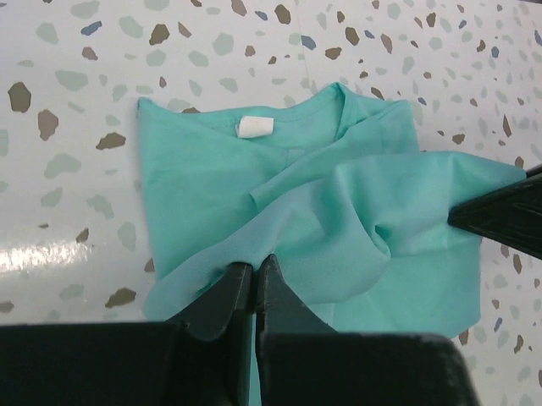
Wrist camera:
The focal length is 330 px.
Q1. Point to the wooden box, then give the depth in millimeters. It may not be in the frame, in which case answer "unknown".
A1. unknown

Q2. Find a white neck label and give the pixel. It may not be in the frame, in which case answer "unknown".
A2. (256, 127)

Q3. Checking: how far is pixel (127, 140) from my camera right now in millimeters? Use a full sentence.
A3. The distance between the lens and pixel (127, 140) is 232 millimeters.

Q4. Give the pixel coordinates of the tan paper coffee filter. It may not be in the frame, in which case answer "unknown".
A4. unknown

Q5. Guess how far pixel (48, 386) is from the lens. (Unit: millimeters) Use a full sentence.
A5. Pixel (48, 386) appears at a camera distance of 30 millimeters.

